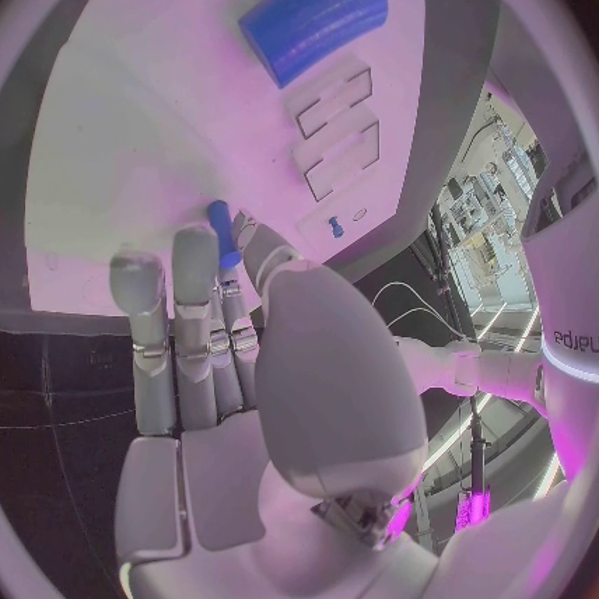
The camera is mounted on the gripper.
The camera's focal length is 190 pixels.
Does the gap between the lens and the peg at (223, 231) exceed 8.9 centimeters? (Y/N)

Y

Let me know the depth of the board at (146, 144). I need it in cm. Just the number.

6.9

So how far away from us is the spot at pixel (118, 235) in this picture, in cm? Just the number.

9.9

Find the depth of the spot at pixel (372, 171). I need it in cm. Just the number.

18.9

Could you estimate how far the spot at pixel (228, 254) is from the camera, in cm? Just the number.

11.8

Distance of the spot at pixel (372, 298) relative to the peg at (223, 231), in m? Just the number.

0.689

